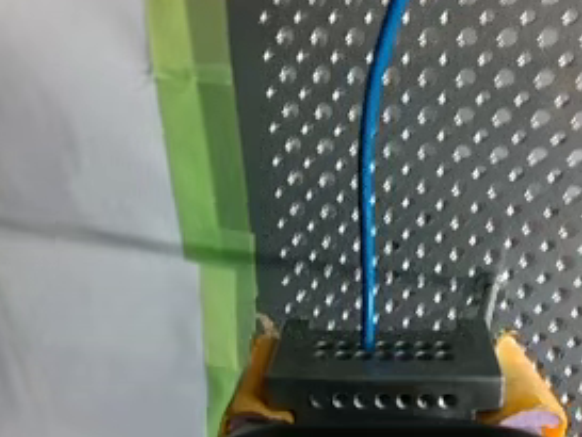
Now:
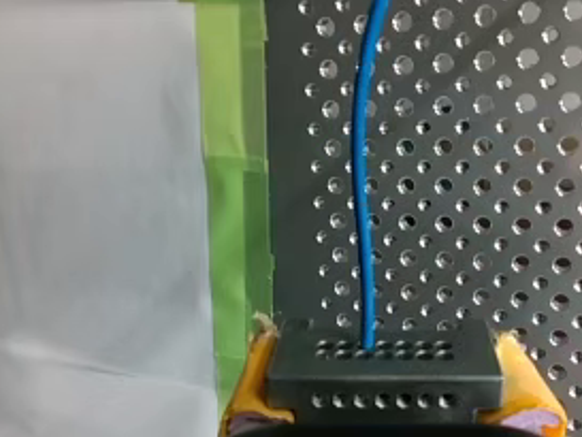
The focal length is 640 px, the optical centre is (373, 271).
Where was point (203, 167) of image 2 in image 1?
[203, 371]
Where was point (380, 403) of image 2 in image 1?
moved
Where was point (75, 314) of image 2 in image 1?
out of view
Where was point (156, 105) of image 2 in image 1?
[165, 323]
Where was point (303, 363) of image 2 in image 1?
on the gripper
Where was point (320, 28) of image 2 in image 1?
[300, 297]
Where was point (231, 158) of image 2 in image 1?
[226, 370]
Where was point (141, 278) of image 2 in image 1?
[149, 436]
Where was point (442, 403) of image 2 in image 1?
moved
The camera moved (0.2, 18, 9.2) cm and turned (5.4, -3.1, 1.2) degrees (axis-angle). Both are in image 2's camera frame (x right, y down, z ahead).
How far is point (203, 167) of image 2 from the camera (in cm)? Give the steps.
In image 1: (203, 371)
Lens distortion: small
Corrected for the turn = (203, 371) rotated by (-5.4, 3.1, -1.2) degrees = (239, 435)
Shift in y = 435 - 167 = 268 px
Pixels from centre = 435 - 271 = 164 px
Depth = (focal length * move down - pixels from centre * move ahead) / shift = (640 * 18 - 164 * 9.2) / 268 = (11520 - 1508.8) / 268 = 10011.2 / 268 = 37.4 cm
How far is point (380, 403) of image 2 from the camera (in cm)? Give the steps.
In image 1: it moved, so can't triangulate
Depth by eye ≈ 11.3 cm
